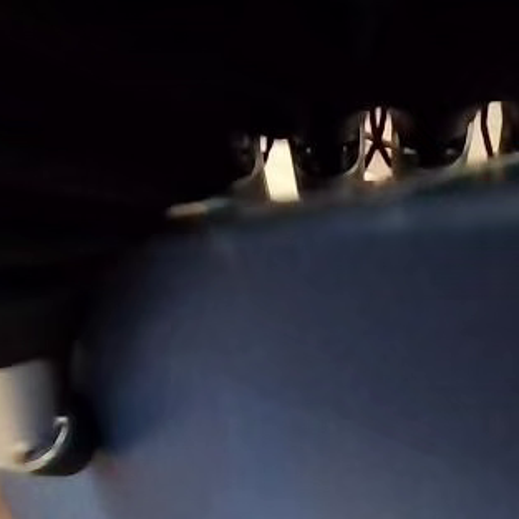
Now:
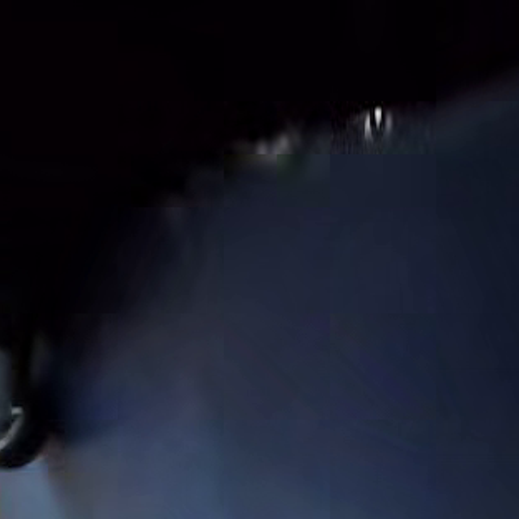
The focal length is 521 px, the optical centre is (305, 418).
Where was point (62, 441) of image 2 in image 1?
on the gripper
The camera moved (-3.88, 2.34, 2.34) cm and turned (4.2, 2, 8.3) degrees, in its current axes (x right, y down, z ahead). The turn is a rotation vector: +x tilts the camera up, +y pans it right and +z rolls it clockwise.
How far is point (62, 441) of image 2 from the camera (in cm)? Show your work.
Same point in image 1: it moves with the camera, so can't triangulate
Depth ≈ 10.4 cm
